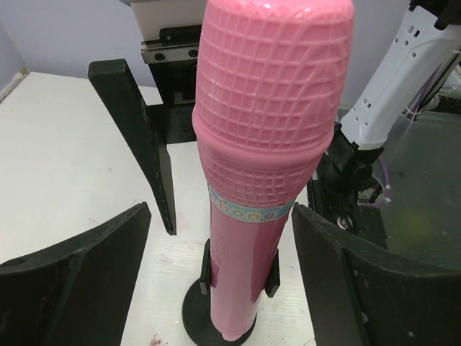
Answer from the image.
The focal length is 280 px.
Looking at the gripper, is the pink microphone near <274, 55> off to its left or its right?
Answer:
Right.
How far is the fingertip position from the round stand near <200, 329> in centimeters?
Answer:
31.4 cm.
